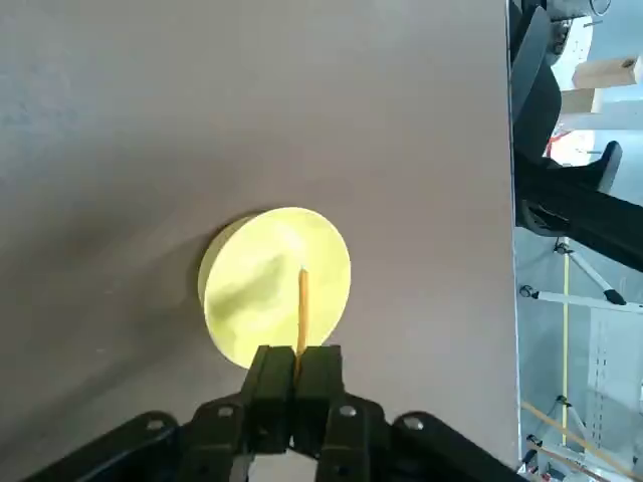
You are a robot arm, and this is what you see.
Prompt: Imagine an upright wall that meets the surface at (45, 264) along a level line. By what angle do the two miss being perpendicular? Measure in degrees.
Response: 0°.

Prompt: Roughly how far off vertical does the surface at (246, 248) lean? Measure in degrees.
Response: 75°.

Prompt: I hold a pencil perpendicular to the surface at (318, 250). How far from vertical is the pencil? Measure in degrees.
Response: 70°.

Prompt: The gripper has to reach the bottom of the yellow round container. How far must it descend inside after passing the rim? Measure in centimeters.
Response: 4.2cm.

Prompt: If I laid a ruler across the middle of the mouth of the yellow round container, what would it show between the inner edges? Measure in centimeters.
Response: 10.9cm.

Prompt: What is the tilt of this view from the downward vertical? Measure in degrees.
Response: 39°.

